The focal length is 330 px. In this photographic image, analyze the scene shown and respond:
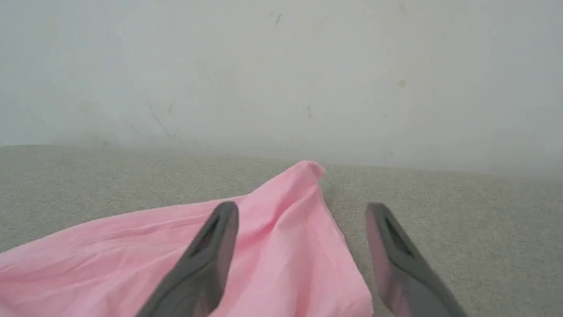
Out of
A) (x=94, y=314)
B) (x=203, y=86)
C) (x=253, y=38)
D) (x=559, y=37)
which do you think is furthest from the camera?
(x=203, y=86)

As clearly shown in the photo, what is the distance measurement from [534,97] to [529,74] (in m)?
0.031

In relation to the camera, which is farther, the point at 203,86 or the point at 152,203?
the point at 203,86

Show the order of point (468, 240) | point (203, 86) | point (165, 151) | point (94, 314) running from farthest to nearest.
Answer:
point (165, 151) → point (203, 86) → point (468, 240) → point (94, 314)

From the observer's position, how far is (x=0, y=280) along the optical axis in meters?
0.247

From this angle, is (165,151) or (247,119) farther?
(165,151)

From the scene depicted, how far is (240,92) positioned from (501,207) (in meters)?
0.367

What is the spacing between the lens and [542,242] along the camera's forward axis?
24.2 centimetres

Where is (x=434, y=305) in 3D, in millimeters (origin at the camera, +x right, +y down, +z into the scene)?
(33, 32, 67)

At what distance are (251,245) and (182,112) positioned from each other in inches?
14.10

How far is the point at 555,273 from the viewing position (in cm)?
21.7

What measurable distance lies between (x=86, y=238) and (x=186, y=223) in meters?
0.078

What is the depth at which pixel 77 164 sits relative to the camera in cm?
45.2

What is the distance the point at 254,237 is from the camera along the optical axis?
0.263 m

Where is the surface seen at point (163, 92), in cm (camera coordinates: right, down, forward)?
(-18.1, -10.0, 54.7)

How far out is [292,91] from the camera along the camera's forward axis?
1.573 feet

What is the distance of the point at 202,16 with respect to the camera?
17.96 inches

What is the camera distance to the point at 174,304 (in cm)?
7.2

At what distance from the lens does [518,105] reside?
0.396 meters

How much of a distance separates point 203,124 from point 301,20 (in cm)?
23.5

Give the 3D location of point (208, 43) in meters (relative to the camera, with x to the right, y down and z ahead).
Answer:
(-0.096, -0.153, 0.475)

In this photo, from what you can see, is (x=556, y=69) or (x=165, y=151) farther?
(x=165, y=151)

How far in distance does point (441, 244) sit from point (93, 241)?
0.916 ft
